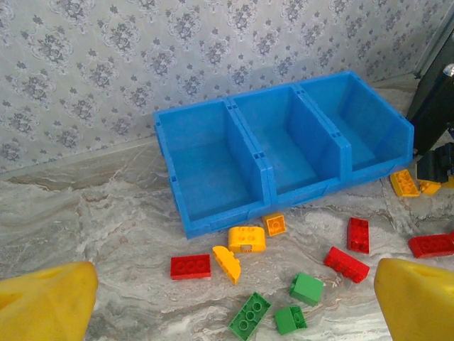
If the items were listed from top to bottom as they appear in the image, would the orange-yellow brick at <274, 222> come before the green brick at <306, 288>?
yes
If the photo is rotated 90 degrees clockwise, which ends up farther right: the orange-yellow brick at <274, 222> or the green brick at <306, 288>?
the orange-yellow brick
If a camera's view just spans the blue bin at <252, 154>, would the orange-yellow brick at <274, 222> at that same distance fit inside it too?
yes
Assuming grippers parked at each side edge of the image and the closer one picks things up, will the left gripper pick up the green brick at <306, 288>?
no
